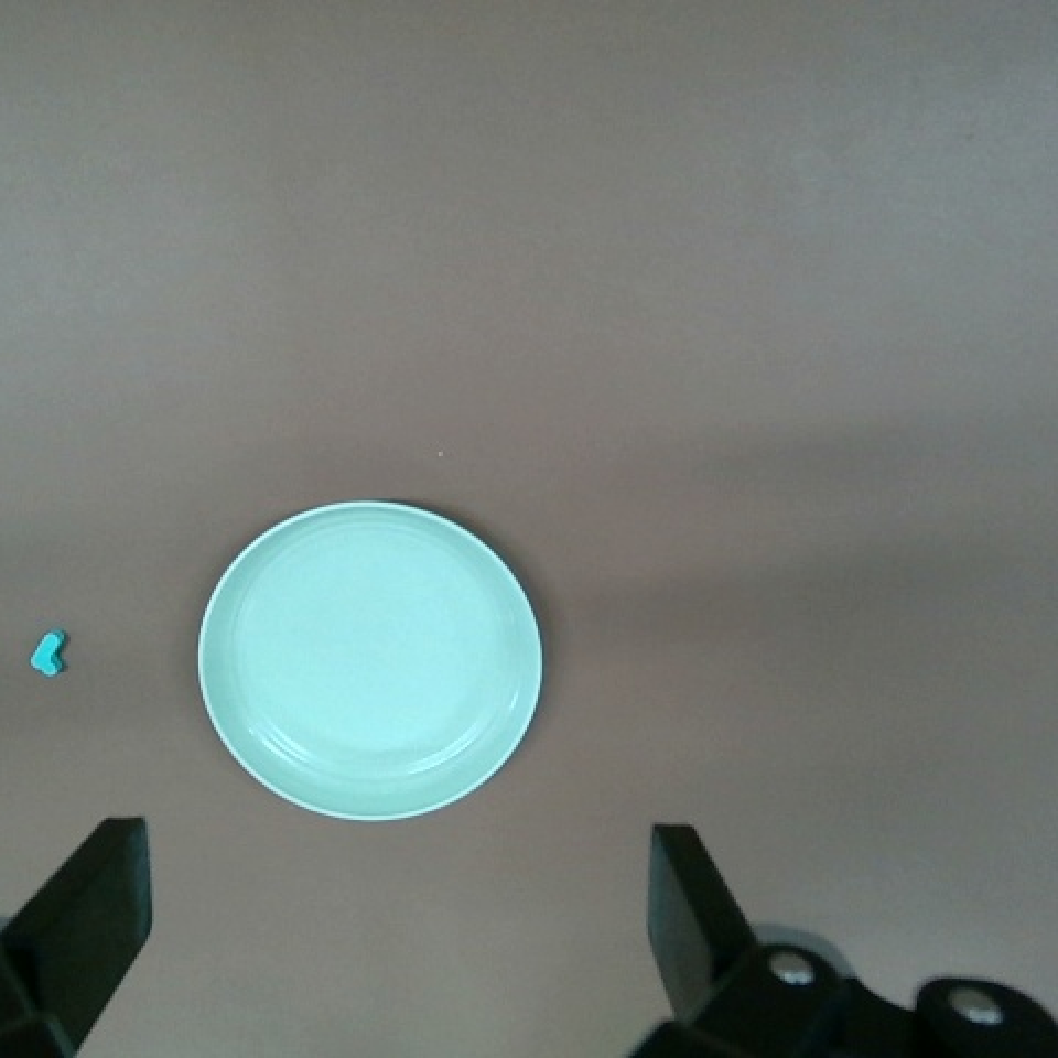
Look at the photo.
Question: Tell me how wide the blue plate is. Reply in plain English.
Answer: Looks like 19.9 centimetres.

